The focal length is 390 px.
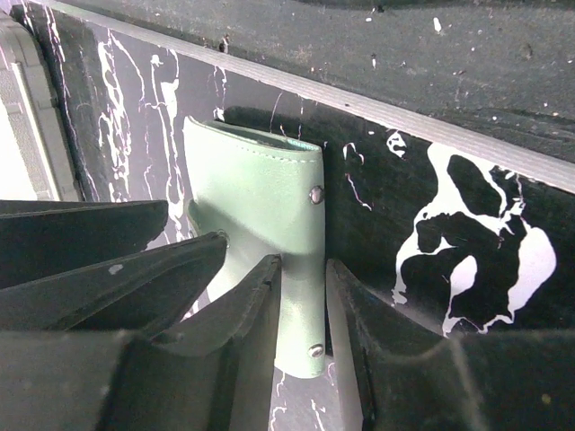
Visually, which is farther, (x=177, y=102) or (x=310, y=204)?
(x=177, y=102)

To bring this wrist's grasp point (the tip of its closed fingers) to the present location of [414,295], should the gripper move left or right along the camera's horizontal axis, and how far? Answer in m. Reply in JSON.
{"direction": "right", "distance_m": 0.036}

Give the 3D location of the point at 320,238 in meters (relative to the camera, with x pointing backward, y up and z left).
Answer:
(-0.144, -0.009, -0.012)

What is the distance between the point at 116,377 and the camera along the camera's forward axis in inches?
1.31

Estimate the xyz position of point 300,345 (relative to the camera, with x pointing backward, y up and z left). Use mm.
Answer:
(-164, -55, -6)

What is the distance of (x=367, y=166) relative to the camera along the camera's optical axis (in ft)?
0.397

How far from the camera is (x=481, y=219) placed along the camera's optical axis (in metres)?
0.098

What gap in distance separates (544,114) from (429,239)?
44 millimetres

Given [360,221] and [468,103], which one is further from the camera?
[360,221]

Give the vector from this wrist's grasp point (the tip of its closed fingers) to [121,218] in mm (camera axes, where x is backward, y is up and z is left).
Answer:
(-17, 18, 75)

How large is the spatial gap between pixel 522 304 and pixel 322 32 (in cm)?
10.8

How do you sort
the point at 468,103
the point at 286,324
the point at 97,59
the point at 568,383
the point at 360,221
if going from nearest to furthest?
the point at 568,383 → the point at 468,103 → the point at 360,221 → the point at 286,324 → the point at 97,59

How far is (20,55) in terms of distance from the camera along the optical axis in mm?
324

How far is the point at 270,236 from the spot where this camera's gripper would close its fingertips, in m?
0.017

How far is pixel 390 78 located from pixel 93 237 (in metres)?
0.129

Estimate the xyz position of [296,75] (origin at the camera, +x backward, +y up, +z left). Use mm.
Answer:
(-154, 55, -4)

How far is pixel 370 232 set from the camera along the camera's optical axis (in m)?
0.130

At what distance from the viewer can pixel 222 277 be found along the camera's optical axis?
7.60 inches

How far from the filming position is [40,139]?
36.8cm

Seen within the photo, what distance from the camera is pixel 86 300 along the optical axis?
0.357ft

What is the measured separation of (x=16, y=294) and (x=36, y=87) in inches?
12.21

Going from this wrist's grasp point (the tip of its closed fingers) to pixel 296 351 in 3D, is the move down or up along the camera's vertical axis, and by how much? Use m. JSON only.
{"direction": "down", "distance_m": 0.039}

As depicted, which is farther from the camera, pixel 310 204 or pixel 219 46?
pixel 219 46

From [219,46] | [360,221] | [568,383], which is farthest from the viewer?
[219,46]

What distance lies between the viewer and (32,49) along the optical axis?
331 millimetres

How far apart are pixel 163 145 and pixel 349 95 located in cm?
13.2

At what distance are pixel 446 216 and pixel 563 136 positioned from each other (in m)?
0.034
